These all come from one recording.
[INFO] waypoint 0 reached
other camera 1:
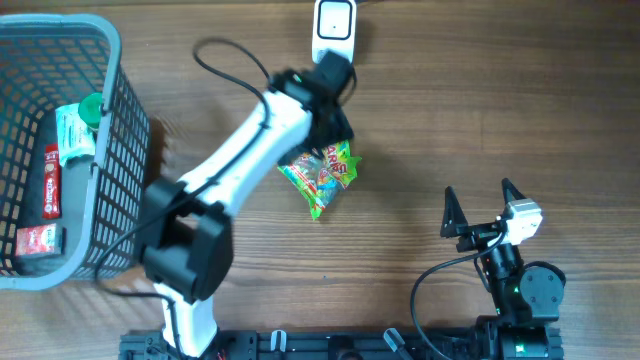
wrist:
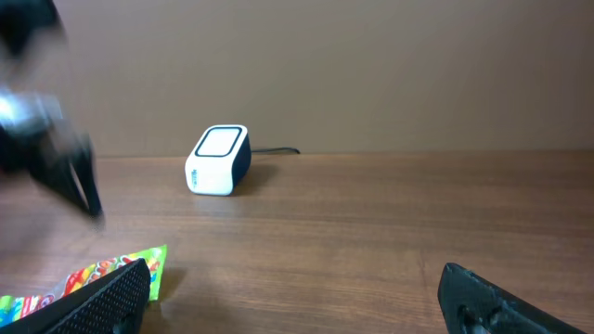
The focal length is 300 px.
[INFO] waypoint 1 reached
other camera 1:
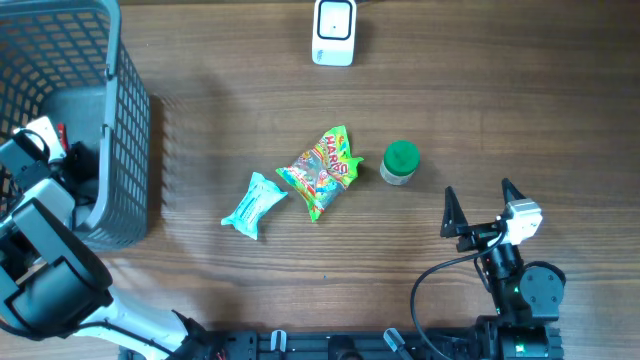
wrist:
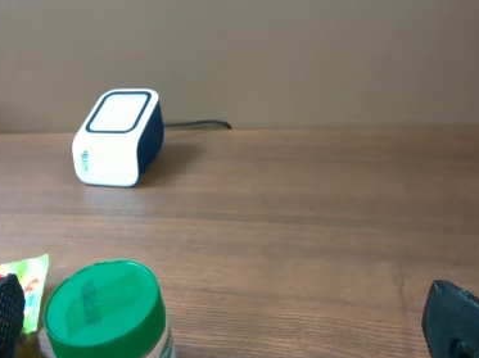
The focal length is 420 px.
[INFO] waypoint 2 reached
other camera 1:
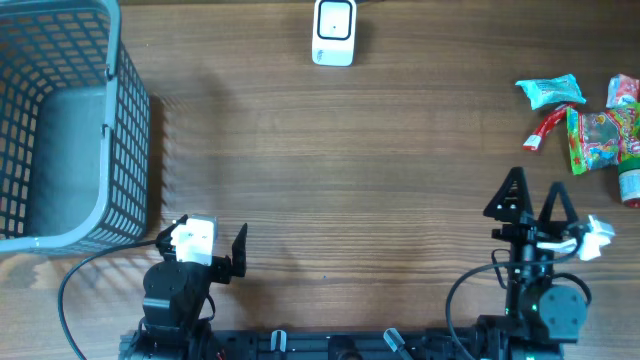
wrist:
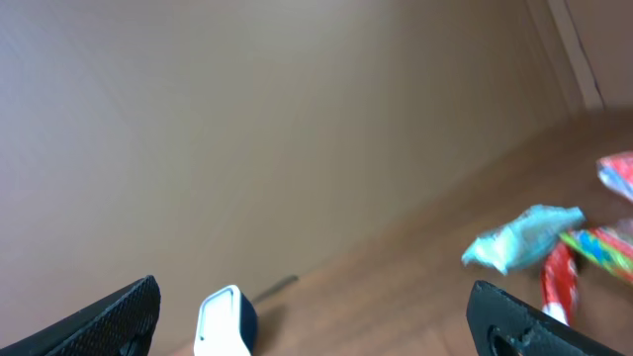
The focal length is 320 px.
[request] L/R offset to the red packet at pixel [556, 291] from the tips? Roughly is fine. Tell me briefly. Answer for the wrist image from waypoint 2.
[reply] Close to 240 millimetres to the right.
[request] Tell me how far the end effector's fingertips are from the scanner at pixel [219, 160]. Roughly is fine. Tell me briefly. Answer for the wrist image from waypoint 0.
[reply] Estimated at 432 millimetres.
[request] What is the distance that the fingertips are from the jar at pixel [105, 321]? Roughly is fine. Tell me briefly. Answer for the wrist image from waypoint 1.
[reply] 150 millimetres from the fingertips.
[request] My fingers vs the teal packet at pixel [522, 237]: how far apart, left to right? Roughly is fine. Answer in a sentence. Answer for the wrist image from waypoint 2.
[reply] It comes to 242 millimetres to the right.
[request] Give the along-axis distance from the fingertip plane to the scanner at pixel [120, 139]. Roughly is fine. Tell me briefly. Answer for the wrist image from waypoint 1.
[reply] Approx. 390 millimetres.
